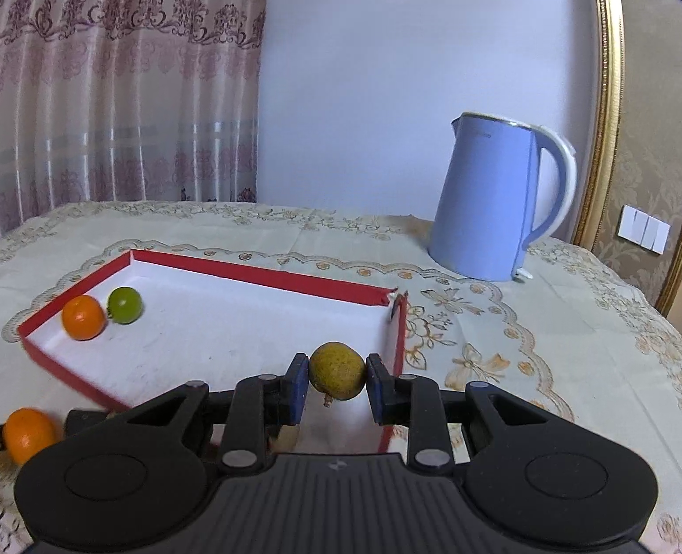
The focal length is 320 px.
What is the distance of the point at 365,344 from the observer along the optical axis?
0.921ft

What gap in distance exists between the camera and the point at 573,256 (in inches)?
22.93

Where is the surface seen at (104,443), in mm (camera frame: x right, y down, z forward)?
(-50, 35, 50)

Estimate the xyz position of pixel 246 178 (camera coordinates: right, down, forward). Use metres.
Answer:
(-0.401, -0.420, 1.322)

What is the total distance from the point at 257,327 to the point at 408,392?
0.21 m

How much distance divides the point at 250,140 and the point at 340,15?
63.0 cm

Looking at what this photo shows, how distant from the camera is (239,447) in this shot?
5.9 centimetres

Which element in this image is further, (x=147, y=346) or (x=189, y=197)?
(x=189, y=197)

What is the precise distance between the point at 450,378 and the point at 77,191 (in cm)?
103.9

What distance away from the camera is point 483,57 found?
76.6 centimetres

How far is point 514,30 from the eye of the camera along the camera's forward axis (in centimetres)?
67.1

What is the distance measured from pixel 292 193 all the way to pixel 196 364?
112.5 centimetres

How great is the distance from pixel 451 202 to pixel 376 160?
711mm

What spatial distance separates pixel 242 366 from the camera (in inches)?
9.53

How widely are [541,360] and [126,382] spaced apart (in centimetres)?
37.0

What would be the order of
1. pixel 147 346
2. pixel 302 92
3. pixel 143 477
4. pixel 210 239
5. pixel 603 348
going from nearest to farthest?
pixel 143 477 < pixel 147 346 < pixel 603 348 < pixel 210 239 < pixel 302 92

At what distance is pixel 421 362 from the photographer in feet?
0.89

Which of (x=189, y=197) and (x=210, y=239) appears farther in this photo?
(x=189, y=197)

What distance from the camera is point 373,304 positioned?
1.008 ft

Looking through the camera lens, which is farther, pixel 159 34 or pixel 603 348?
pixel 159 34

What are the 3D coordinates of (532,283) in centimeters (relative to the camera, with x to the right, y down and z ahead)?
(28.8, 0.8, 43.5)

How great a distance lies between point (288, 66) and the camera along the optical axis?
1072mm

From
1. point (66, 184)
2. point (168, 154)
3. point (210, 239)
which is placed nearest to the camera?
point (210, 239)
